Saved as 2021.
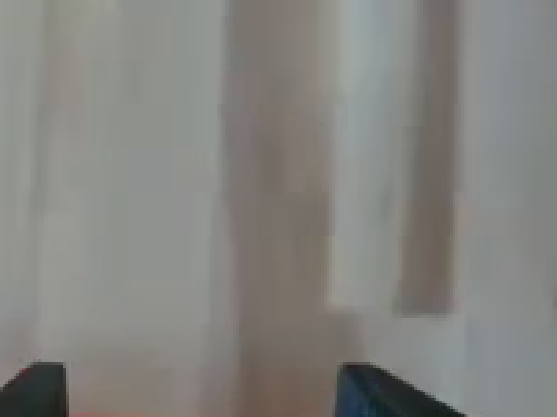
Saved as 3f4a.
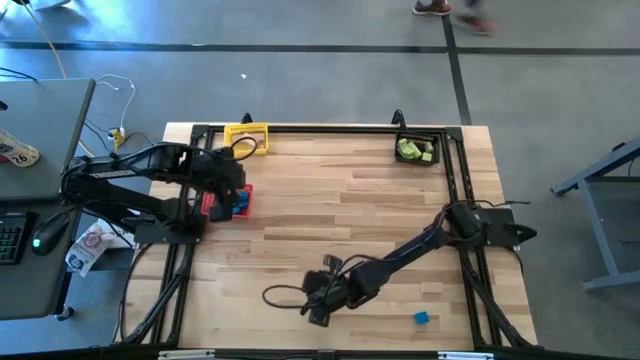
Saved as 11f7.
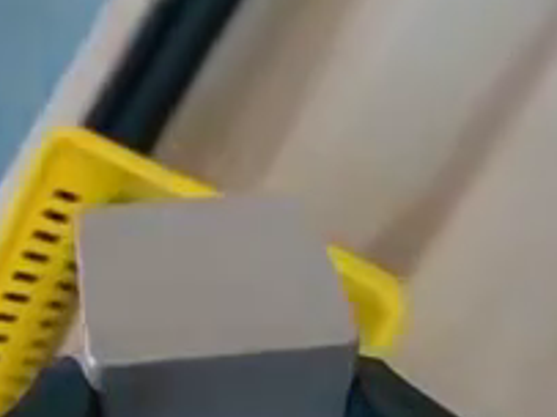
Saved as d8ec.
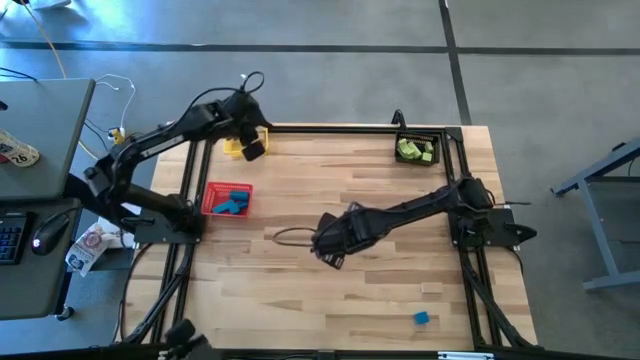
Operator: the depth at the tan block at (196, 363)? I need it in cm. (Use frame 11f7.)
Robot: 9.5
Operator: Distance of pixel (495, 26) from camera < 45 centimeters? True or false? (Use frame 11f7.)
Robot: true
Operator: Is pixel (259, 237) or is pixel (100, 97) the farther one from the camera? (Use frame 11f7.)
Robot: pixel (100, 97)
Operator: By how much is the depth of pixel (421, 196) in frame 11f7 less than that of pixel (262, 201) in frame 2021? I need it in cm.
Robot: 5.3
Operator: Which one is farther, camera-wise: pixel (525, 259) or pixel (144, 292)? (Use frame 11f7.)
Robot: pixel (525, 259)
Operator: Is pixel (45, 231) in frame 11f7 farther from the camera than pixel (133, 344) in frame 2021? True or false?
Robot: false
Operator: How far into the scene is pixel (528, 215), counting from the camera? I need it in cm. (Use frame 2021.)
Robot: 34.4
